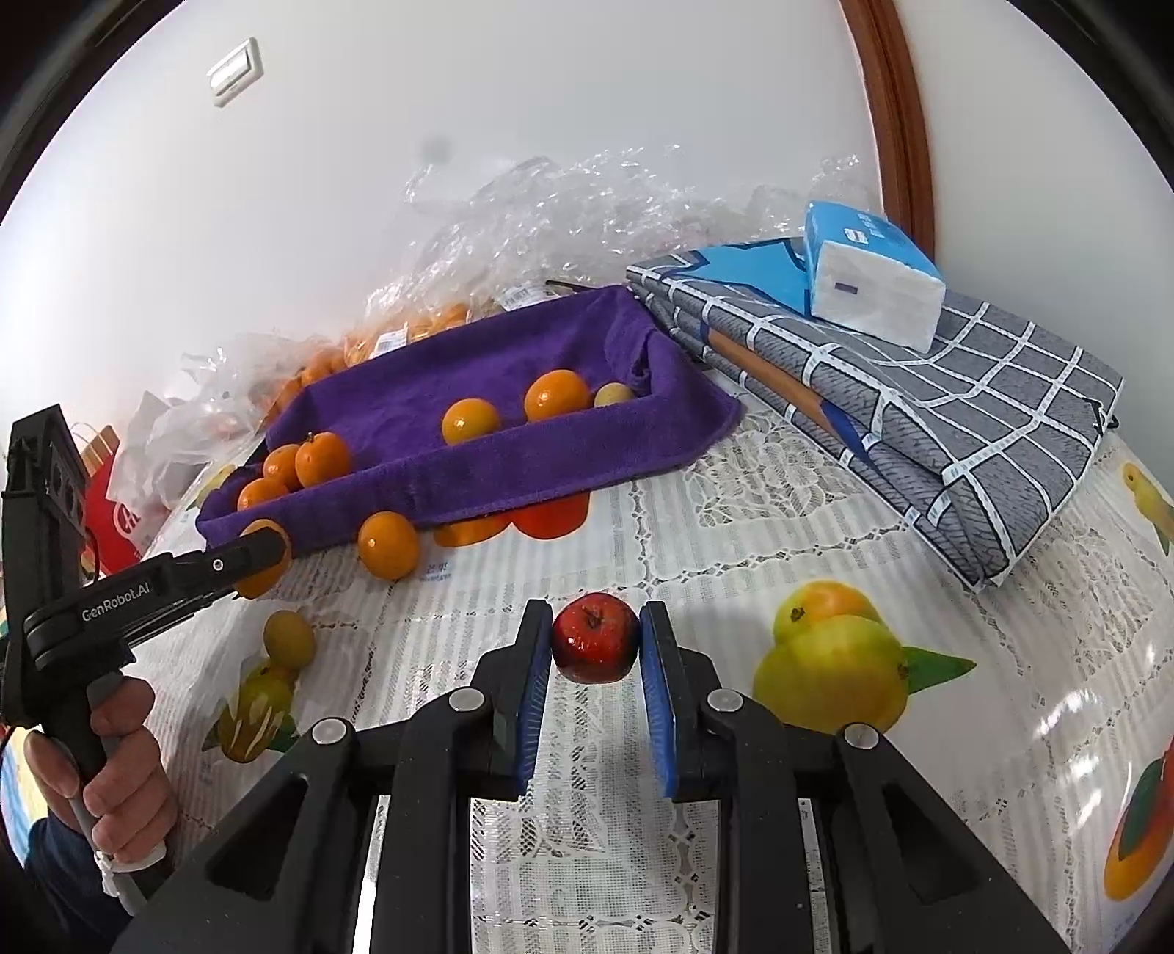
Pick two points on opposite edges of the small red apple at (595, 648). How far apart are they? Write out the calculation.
True size ≈ 2.3 cm
Edges: (595, 592), (595, 684)
Size in the image = 684 − 592 = 92 px
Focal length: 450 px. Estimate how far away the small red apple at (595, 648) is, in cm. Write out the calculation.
Distance = focal length × true size ÷ size in the image = 450 × 2.3 ÷ 92 = 11.2 cm
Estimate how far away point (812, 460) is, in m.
0.196
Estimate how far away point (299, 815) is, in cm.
4.1
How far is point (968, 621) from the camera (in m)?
0.117
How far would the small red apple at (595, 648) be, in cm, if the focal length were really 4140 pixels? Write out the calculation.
Distance = focal length × true size ÷ size in the image = 4140 × 2.3 ÷ 92 = 103.5 cm
